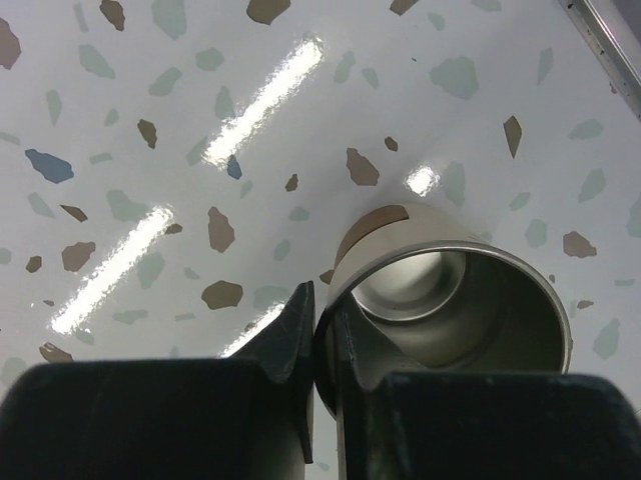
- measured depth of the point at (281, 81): 17.3 centimeters
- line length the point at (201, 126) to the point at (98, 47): 5.3 centimeters
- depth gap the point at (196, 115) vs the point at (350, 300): 5.3 centimeters
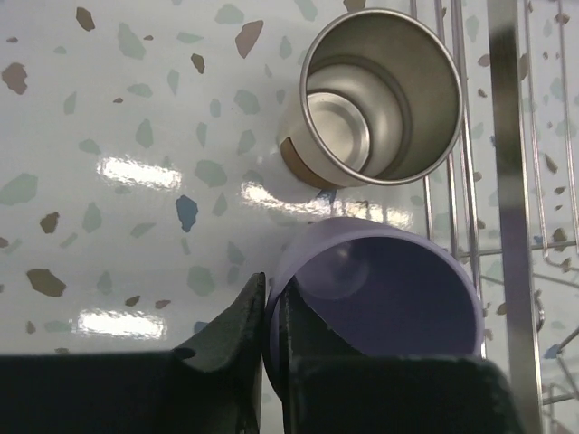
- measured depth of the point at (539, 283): 27.2 centimeters
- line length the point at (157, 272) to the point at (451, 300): 15.9 centimeters
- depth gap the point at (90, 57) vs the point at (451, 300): 6.3 centimeters
